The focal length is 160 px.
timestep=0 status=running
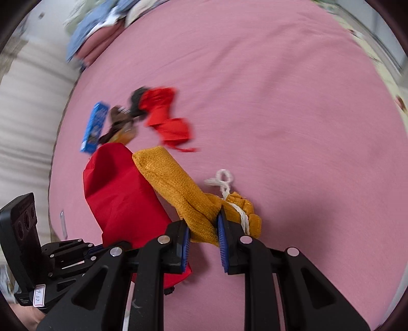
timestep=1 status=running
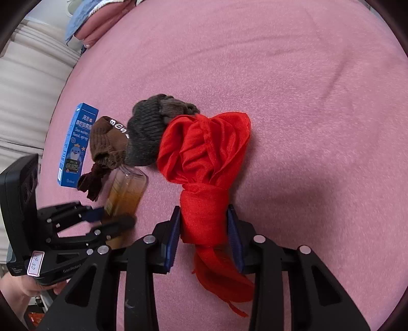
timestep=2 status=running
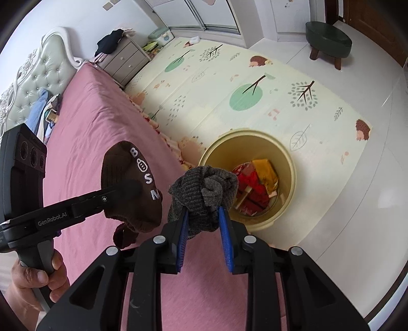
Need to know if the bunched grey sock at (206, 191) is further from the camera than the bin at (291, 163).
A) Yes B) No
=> B) No
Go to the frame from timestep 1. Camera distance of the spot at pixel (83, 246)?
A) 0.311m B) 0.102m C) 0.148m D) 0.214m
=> B) 0.102m
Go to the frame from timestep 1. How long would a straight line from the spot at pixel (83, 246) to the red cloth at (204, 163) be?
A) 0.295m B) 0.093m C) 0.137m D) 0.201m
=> C) 0.137m
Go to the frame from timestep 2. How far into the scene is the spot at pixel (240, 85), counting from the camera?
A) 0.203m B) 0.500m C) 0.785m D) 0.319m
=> C) 0.785m
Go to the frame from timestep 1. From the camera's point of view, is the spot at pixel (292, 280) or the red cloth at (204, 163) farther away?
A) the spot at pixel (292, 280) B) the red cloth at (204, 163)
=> B) the red cloth at (204, 163)
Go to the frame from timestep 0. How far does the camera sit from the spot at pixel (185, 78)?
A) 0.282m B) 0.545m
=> A) 0.282m
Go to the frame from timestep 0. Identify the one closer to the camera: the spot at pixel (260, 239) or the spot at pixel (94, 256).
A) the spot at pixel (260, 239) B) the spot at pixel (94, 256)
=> B) the spot at pixel (94, 256)
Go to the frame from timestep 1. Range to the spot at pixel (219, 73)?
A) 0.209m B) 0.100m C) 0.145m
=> C) 0.145m
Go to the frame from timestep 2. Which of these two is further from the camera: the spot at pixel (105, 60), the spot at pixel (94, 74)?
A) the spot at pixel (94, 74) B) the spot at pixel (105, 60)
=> B) the spot at pixel (105, 60)
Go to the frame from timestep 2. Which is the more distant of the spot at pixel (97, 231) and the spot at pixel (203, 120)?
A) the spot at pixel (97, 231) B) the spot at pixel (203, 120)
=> B) the spot at pixel (203, 120)
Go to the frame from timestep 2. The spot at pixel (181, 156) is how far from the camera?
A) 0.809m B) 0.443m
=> A) 0.809m
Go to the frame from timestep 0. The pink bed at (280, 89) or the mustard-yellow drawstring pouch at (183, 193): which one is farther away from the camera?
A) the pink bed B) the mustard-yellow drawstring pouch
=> A) the pink bed
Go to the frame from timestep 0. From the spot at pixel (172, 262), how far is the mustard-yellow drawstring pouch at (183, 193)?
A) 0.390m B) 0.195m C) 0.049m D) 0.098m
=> C) 0.049m
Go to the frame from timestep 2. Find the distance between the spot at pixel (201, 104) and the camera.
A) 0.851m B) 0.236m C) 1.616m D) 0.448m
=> A) 0.851m
